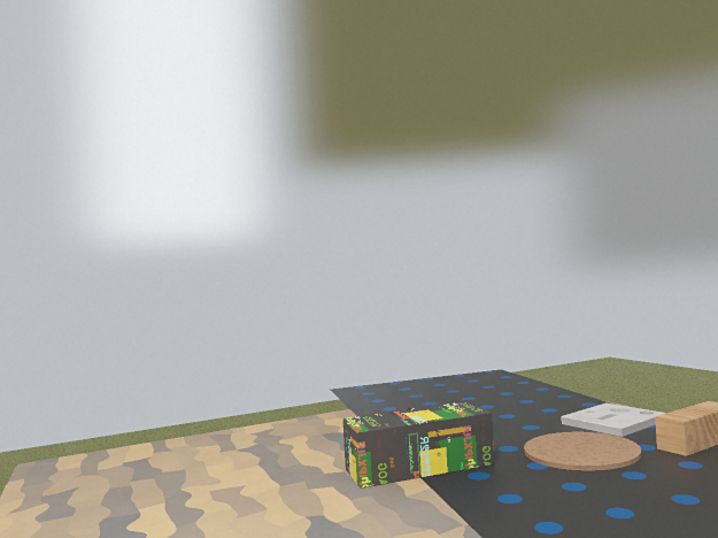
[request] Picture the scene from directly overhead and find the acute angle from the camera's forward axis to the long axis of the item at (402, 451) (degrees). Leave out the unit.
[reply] 76
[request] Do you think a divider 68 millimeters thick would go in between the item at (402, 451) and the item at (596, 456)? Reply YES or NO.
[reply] NO
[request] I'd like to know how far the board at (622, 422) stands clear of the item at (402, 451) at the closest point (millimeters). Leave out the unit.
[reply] 127
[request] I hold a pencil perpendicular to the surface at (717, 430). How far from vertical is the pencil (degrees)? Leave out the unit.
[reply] 90
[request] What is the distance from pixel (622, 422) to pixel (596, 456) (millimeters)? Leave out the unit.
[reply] 103
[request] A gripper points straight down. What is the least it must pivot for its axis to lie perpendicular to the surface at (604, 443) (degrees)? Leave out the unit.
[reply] 0
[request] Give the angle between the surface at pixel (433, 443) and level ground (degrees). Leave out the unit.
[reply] 90
